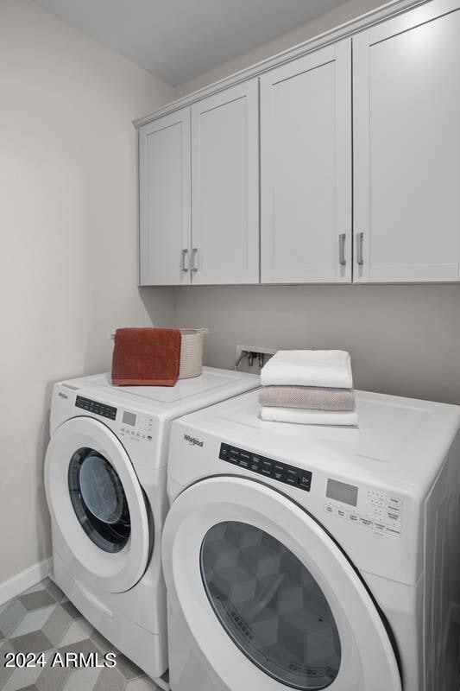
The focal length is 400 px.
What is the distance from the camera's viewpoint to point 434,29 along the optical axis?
4.06ft

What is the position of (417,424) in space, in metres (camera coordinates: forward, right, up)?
(1.21, 0.57, -0.24)

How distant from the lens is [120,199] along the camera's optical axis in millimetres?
2146

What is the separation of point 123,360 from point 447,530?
1341mm

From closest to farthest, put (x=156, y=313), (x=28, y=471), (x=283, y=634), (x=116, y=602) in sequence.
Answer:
1. (x=283, y=634)
2. (x=116, y=602)
3. (x=28, y=471)
4. (x=156, y=313)

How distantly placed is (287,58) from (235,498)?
1.62 meters

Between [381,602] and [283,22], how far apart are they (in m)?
2.25

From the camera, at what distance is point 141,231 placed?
222cm

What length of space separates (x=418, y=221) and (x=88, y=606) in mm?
1903

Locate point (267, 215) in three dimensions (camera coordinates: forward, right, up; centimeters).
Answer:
(166, 16, 55)

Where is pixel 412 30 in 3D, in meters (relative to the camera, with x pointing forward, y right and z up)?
(1.27, 0.59, 1.01)

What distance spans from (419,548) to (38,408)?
167 cm

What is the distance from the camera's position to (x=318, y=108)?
4.87 feet

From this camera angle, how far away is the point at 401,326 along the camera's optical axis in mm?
1661

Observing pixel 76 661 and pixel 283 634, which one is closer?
pixel 283 634

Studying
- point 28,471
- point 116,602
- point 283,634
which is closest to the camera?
point 283,634

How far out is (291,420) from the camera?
1235 mm

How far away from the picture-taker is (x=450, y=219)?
124cm

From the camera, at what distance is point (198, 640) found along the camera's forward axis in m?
1.17

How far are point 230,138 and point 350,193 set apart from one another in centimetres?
66

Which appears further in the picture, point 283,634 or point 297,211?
point 297,211

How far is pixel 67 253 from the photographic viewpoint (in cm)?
192
